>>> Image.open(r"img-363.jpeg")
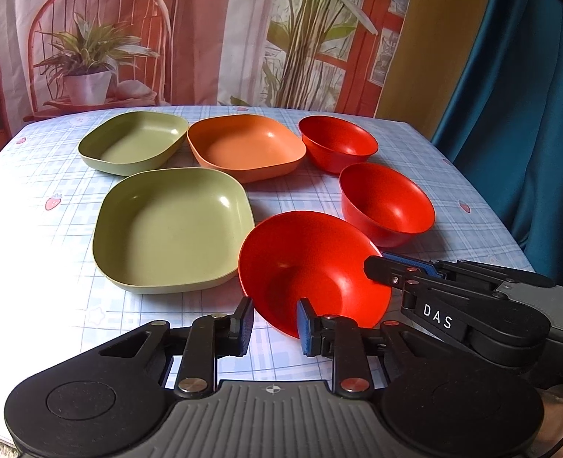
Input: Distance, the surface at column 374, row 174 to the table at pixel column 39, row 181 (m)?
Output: 0.454 meters
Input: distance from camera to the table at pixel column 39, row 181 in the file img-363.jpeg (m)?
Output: 0.270 meters
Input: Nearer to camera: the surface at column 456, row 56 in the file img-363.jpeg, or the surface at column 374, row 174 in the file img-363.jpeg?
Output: The surface at column 374, row 174 in the file img-363.jpeg
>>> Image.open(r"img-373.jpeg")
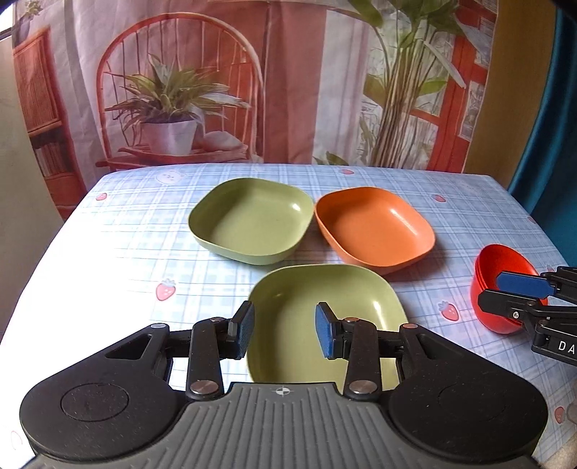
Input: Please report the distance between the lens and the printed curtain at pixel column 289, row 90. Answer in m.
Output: 0.489 meters
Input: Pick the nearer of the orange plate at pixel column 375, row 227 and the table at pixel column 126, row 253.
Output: The table
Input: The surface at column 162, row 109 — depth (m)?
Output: 0.500 meters
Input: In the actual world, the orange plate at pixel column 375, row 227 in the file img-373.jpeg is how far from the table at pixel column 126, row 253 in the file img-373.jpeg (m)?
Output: 0.337 meters
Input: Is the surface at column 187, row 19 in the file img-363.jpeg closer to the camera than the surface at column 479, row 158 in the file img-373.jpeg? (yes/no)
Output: Yes
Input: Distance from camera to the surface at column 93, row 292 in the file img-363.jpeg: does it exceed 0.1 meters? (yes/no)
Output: Yes
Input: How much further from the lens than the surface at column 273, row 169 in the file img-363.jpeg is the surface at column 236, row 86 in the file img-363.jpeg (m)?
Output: 0.257 meters
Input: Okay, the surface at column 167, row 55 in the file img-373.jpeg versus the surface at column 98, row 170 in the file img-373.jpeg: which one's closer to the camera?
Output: The surface at column 167, row 55 in the file img-373.jpeg
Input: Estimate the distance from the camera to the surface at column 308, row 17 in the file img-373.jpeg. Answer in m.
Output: 0.373 meters
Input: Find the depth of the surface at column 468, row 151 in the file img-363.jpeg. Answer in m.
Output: 0.548 meters
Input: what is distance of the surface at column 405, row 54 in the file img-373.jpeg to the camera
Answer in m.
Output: 0.403 meters
